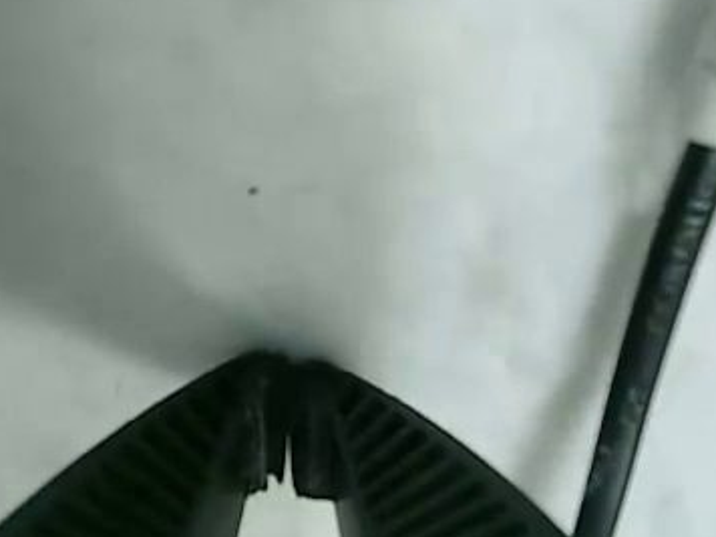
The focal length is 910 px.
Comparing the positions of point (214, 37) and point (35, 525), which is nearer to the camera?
point (35, 525)

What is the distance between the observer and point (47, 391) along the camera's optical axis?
0.571ft

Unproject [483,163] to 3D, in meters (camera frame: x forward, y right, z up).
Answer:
(0.144, 0.020, 0.016)

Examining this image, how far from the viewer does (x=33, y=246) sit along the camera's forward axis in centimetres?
15.5

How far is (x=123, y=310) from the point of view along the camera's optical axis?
16.3cm

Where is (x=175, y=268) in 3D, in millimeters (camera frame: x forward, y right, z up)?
(157, -32, 0)

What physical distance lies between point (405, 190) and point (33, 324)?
7.3cm

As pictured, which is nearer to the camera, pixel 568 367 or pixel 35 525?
pixel 35 525

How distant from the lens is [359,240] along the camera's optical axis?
6.03 inches

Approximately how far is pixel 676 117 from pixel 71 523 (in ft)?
0.333

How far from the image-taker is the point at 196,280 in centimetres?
15.9

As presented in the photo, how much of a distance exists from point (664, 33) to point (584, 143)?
0.065 feet

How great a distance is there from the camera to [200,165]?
0.477 ft

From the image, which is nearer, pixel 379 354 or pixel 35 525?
pixel 35 525

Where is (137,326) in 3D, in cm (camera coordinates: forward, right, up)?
(16.6, -4.0, -1.1)

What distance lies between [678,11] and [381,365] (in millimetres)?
78

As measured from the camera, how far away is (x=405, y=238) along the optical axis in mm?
153

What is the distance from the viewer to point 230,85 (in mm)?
136

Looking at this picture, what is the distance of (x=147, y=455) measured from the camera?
110mm

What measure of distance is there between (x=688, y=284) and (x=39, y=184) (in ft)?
0.350
